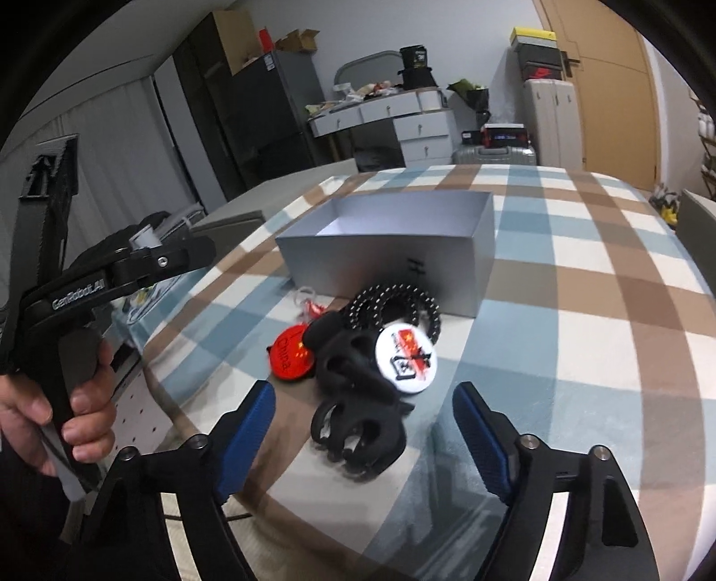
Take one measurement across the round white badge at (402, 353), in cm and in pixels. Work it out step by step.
Actual span ≈ 4.2 cm
Edge pixels: (381, 331), (431, 382)
Span in the image = sqrt((431 - 381)^2 + (382 - 331)^2) = 71 px
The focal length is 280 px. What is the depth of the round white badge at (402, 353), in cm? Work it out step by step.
Depth = focal length * actual span / span in the image = 280 * 4.2 / 71 = 16.6 cm
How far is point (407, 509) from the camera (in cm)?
10.5
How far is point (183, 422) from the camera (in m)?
0.18
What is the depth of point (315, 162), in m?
1.86
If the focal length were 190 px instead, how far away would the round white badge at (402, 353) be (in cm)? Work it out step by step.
Depth = focal length * actual span / span in the image = 190 * 4.2 / 71 = 11.2 cm
